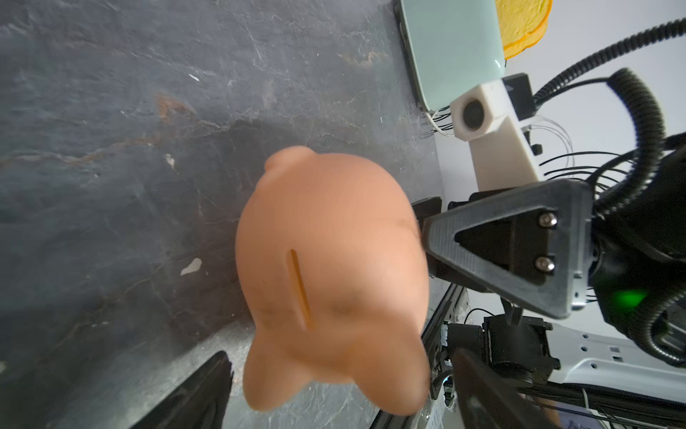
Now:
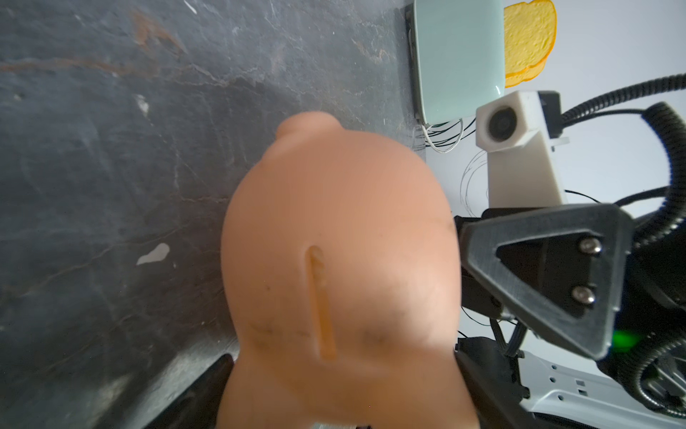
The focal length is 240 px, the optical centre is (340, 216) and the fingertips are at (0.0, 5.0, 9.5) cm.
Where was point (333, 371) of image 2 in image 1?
[316, 337]
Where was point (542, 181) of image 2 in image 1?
[517, 161]
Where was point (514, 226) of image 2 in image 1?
[470, 213]
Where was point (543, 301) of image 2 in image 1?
[504, 274]
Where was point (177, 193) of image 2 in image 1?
[202, 220]
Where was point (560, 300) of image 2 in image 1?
[525, 271]
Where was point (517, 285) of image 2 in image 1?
[478, 263]
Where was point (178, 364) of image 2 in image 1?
[218, 345]
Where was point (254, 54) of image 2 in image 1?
[248, 97]
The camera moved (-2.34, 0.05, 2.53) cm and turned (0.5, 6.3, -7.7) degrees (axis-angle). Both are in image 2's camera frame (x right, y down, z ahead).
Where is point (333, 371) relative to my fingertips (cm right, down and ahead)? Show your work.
Same point in image 1: (316, 337)
Lens distortion: small
With the camera's turn undone = (316, 337) rotated by (-0.5, -6.3, 7.7) degrees = (272, 336)
Shift in x = 272 − 333 = -61 px
Pixels from centre = 272 − 340 = -68 px
Depth = (focal length × move right − pixels from centre × move ahead) / shift = (240 × (-2.34) − (-68) × 2.53) / (-61) = (-561.6 − (-172.04)) / (-61) = -389.56 / (-61) = 6.4 cm
Right of the camera ≈ -0.2 cm
Down from the camera ≈ 3.9 cm
Offset = (right, down, depth) − fingertips = (-0.2, 3.9, 6.4) − (0.0, 5.0, 9.5) = (-0.2, -1.1, -3.1) cm
Between the fingers? no
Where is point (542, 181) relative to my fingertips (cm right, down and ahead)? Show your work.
Same point in image 1: (517, 161)
Lens distortion: small
With the camera's turn undone = (517, 161) rotated by (-0.5, -6.3, 7.7) degrees = (484, 188)
Shift in x = 484 − 542 = -58 px
Pixels from centre = 484 − 340 = 144 px
Depth = (focal length × move right − pixels from centre × move ahead) / shift = (240 × (-2.34) − 144 × 2.53) / (-58) = (-561.6 − 364.32) / (-58) = -925.92 / (-58) = 16.0 cm
Right of the camera = (x − centre x) × depth / focal length = (542 − 340) × 16.0 / 240 = 13.5 cm
Down from the camera = (y − centre y) × depth / focal length = (181 − 216) × 16.0 / 240 = -2.3 cm
Offset = (right, down, depth) − fingertips = (13.5, -2.3, 16.0) − (0.0, 5.0, 9.5) = (13.5, -7.3, 6.5) cm
Between the fingers? no
